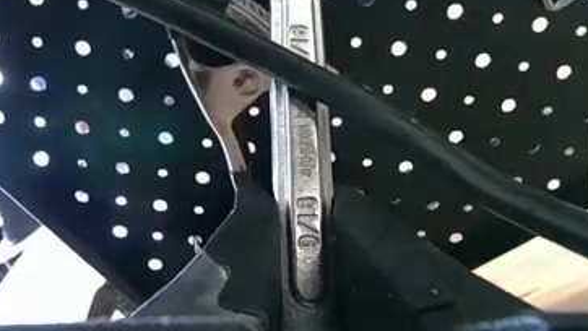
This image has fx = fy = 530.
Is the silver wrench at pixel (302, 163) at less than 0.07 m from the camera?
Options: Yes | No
No
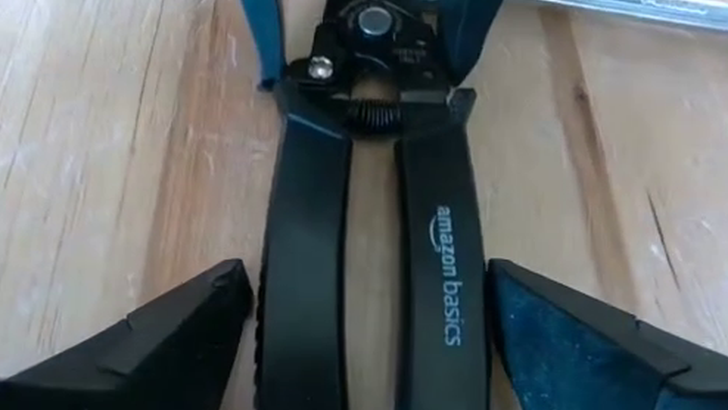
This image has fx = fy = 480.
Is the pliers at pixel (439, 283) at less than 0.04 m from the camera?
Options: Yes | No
No
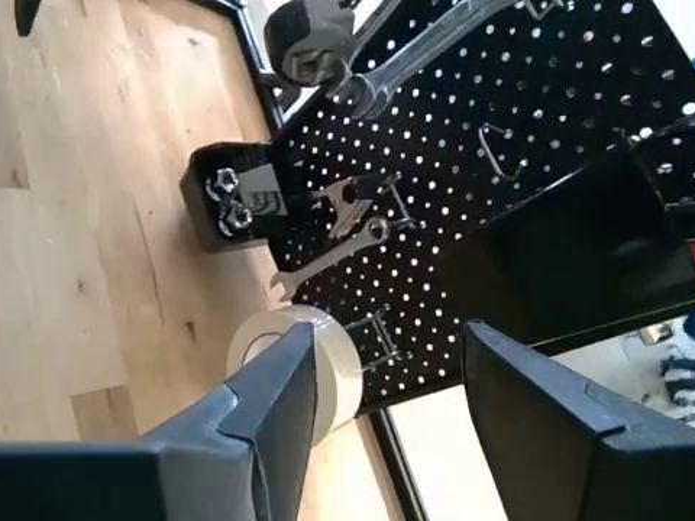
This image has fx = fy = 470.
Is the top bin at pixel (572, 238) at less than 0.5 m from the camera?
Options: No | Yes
Yes
